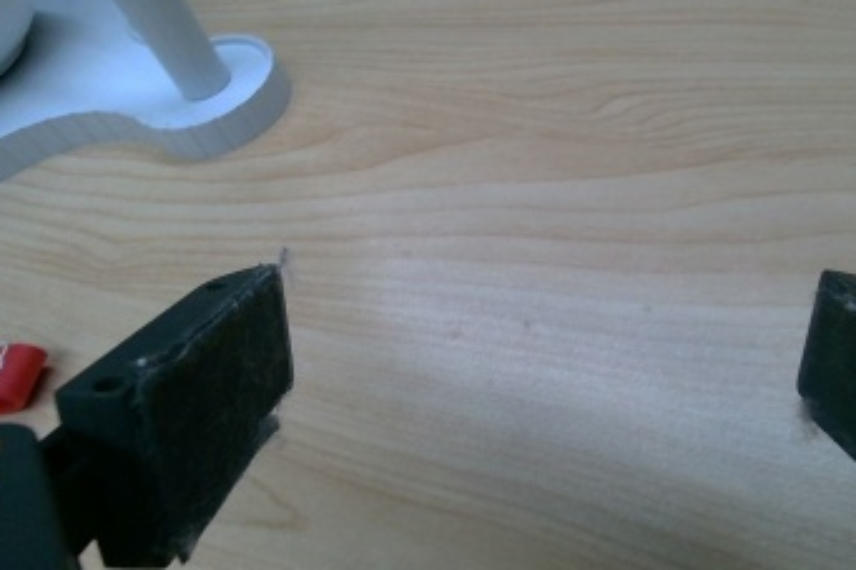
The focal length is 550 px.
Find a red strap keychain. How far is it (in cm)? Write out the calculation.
Pixel: (3, 367)
Edges: (6, 345), (6, 413)
Apparent size = 413 - 345 = 68 px
Real size ~ 1.9 cm
Depth = focal length * real size / apparent size = 550 * 1.9 / 68 = 15.4 cm
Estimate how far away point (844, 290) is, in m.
0.081
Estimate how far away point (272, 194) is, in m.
0.190
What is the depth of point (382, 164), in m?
0.190
